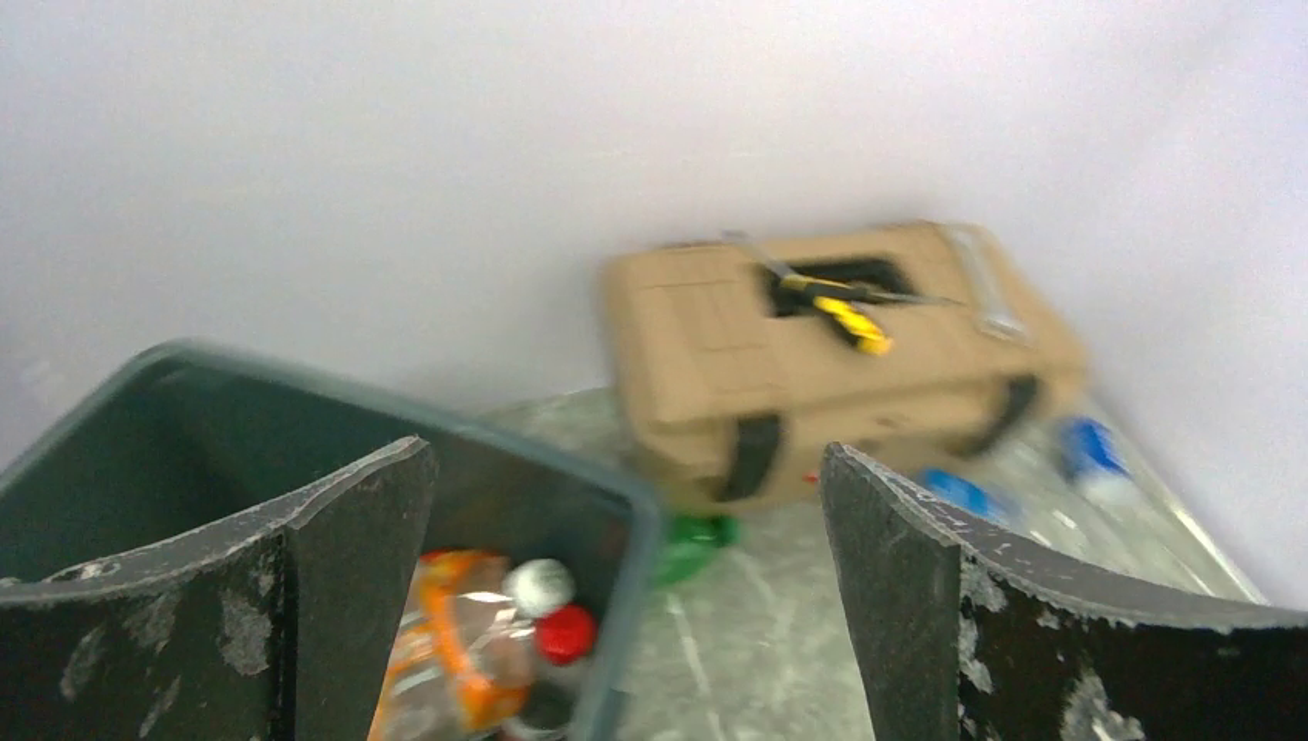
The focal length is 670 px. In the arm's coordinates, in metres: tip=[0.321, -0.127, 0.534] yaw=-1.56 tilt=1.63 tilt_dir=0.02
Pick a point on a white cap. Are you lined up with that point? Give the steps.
White cap: at (537, 582)
Spot straight below the gripper: (600, 700)
Gap right in the image ~ -0.043 m
Gap up in the image ~ 0.103 m
Image right, in the arm's axes = (cos(yaw), sin(yaw)) = (cos(-1.56), sin(-1.56)) = (0.011, -1.000)
Image up, in the arm's axes = (-sin(yaw), cos(yaw)) = (1.000, 0.011)
Move = gap right * image right + gap up * image up = -0.043 * (0.011, -1.000) + 0.103 * (1.000, 0.011) = (0.103, 0.044) m
New position = tip + move = (0.321, -0.127) + (0.103, 0.044) = (0.424, -0.083) m
Distance to move = sqrt(0.103**2 + 0.044**2) = 0.112 m
Lined up (within 0.02 m)? 0.112 >= 0.02, so no
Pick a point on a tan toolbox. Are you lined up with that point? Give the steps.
Tan toolbox: at (747, 386)
Spot straight below the gripper: (600, 700)
Gap right in the image ~ 0.109 m
Gap up in the image ~ 0.286 m
Image right, in the arm's axes = (cos(yaw), sin(yaw)) = (cos(-1.56), sin(-1.56)) = (0.011, -1.000)
Image up, in the arm's axes = (-sin(yaw), cos(yaw)) = (1.000, 0.011)
Move = gap right * image right + gap up * image up = 0.109 * (0.011, -1.000) + 0.286 * (1.000, 0.011) = (0.287, -0.106) m
New position = tip + move = (0.321, -0.127) + (0.287, -0.106) = (0.608, -0.233) m
Distance to move = sqrt(0.287**2 + (-0.106)**2) = 0.306 m
Lined up (within 0.02 m)? 0.306 >= 0.02, so no
